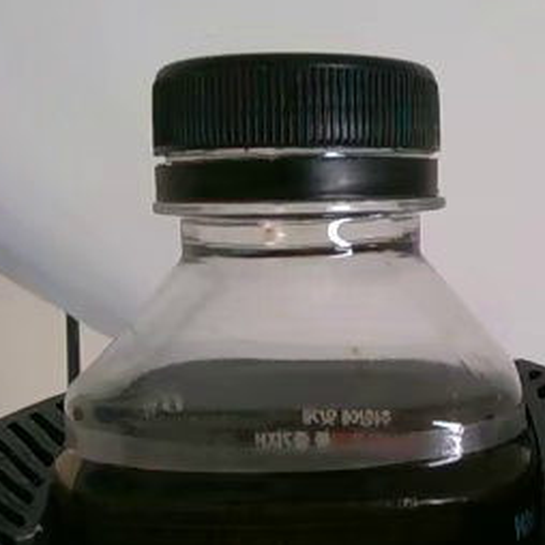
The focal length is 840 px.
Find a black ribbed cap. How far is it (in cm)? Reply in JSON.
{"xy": [337, 101], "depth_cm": 9.7}
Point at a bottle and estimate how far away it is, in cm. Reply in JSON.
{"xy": [295, 503], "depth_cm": 8.5}
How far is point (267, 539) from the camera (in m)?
0.085
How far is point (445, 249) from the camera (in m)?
0.762
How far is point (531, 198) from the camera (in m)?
0.720
